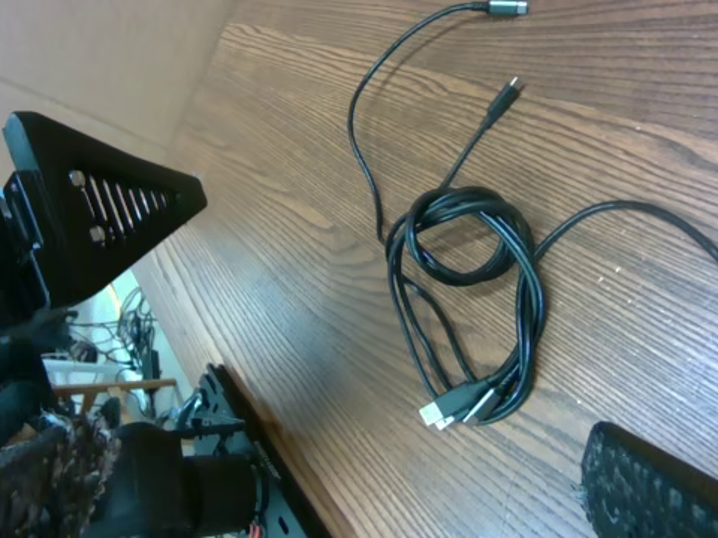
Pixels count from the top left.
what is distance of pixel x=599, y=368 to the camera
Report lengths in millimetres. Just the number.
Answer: 280
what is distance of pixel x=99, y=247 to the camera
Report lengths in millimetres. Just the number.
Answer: 174
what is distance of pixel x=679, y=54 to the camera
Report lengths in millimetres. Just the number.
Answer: 288
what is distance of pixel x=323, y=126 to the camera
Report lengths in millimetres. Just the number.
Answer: 517
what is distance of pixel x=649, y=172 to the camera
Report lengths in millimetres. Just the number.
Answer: 285
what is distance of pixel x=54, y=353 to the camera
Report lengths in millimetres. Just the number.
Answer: 2743
